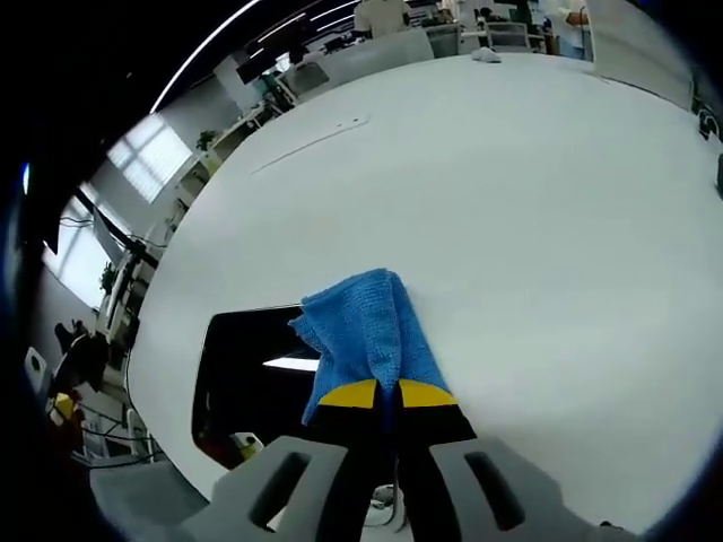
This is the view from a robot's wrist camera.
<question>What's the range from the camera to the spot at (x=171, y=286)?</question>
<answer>about 360 millimetres</answer>
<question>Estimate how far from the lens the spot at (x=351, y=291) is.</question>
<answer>about 125 millimetres</answer>
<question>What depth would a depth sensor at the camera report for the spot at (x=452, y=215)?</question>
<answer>about 185 millimetres</answer>
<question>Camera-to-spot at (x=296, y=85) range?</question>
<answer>about 1325 millimetres</answer>
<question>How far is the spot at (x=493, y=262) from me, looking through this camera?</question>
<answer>about 150 millimetres</answer>
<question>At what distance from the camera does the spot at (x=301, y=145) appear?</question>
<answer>about 423 millimetres</answer>
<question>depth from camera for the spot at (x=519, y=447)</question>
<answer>about 86 millimetres</answer>
